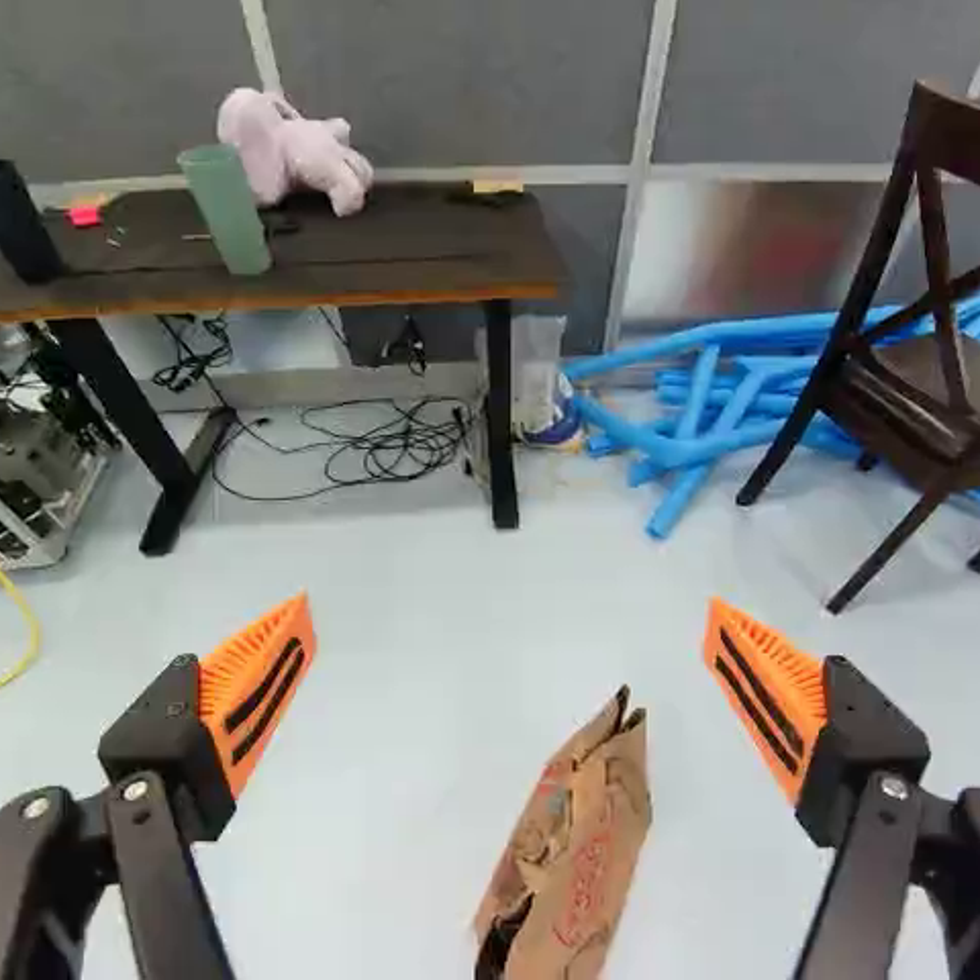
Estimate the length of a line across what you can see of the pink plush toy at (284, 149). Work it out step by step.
Actual size ~ 28.1 cm
Endpoints: (224, 143), (368, 159)
Size in the image = sqrt((368 - 224)**2 + (159 - 143)**2) = 145 px
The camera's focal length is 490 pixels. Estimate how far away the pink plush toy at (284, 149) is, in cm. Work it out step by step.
Distance = focal length * actual size / size in the image = 490 * 28.1 / 145 = 95.0 cm
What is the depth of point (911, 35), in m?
1.11
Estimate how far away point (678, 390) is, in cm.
150.3
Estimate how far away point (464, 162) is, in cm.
120.5
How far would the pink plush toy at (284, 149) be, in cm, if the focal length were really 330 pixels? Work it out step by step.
Distance = focal length * actual size / size in the image = 330 * 28.1 / 145 = 64.0 cm
